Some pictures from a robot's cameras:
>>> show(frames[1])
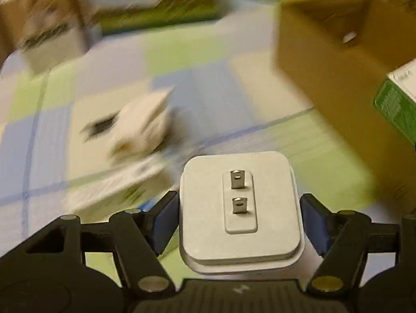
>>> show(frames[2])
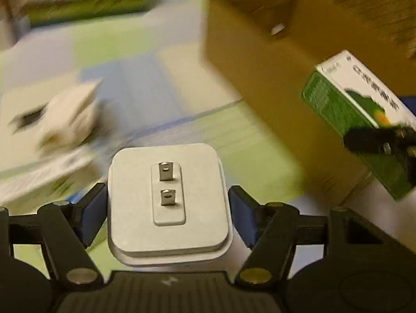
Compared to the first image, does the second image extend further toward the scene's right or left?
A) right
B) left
A
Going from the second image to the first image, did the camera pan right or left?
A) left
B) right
A
